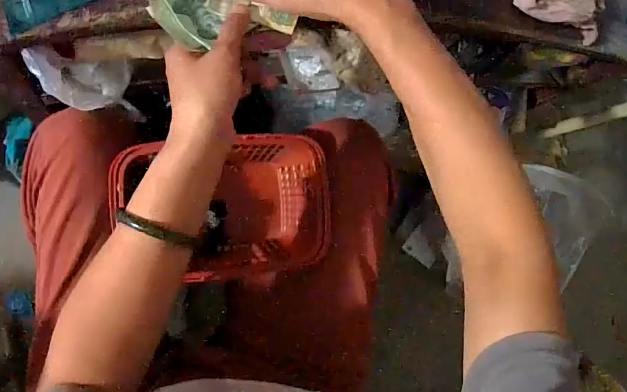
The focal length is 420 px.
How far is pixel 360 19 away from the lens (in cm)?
29.7

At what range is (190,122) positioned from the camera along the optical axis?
10.88 inches

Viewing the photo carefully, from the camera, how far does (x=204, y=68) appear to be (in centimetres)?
28.4

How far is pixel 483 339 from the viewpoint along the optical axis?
26.3 cm

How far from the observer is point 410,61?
294mm

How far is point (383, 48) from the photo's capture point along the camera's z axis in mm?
299

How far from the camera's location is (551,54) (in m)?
0.658

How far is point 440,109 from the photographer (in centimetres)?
29.7

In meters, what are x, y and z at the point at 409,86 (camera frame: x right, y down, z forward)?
(0.073, -0.081, 0.302)

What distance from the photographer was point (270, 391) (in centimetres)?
42.3
